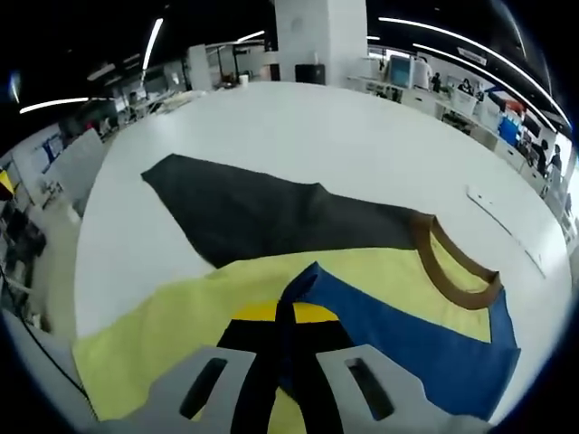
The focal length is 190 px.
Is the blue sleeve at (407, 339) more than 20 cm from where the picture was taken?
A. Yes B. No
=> B. No
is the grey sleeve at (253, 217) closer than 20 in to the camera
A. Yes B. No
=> A. Yes
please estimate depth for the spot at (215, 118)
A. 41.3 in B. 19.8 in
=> B. 19.8 in
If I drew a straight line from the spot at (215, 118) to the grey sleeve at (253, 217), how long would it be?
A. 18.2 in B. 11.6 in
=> A. 18.2 in
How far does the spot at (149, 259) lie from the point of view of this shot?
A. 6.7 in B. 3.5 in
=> A. 6.7 in
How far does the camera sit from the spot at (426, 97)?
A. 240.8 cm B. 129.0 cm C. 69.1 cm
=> B. 129.0 cm
